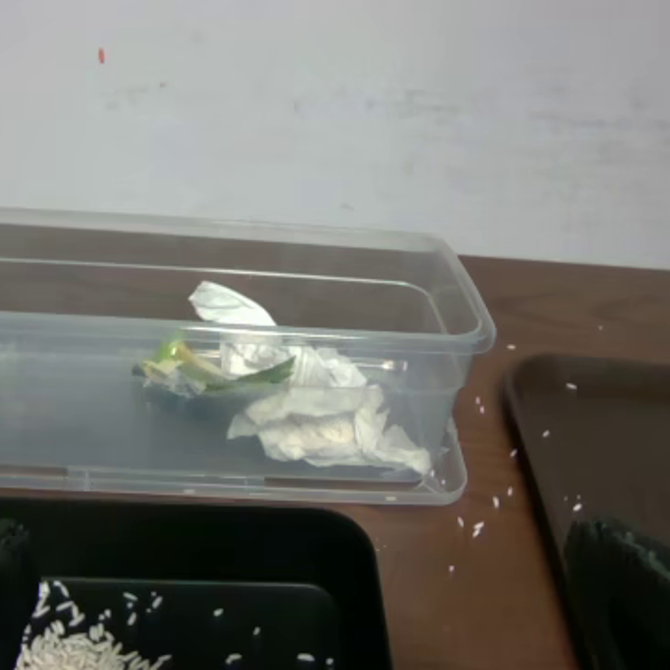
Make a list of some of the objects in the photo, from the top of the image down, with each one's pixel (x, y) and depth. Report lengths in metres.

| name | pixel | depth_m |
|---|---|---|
| green vegetable scrap | [175, 367] | 0.284 |
| crumpled white tissue | [328, 414] | 0.307 |

